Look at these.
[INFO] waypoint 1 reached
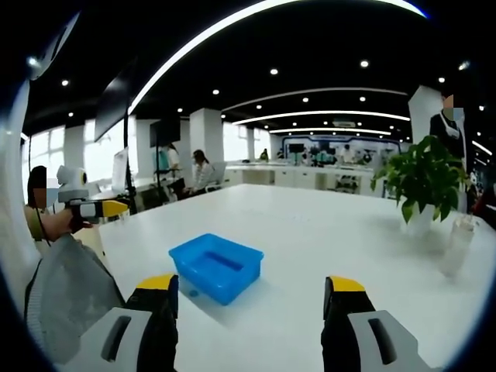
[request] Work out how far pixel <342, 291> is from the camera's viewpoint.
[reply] approximately 10.5 cm
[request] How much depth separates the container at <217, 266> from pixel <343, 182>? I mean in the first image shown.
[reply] approximately 348.9 cm
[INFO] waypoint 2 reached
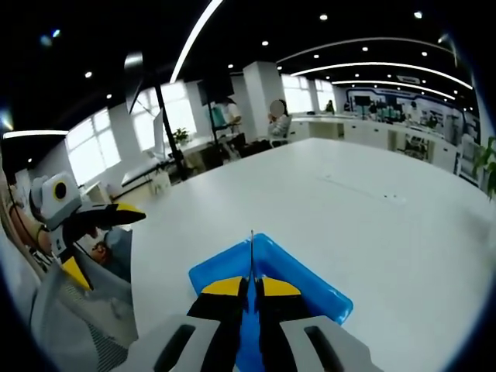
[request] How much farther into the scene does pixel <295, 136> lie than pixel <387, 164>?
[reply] approximately 249.4 cm
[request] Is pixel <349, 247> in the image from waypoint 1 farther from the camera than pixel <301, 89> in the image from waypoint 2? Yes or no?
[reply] no
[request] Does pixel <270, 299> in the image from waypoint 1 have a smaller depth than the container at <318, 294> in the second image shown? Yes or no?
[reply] no
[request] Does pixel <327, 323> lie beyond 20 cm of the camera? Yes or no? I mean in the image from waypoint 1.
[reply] no
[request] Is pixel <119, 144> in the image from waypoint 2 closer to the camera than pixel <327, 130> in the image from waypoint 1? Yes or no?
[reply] yes
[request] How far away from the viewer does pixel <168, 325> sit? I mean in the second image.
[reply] approximately 4.5 cm
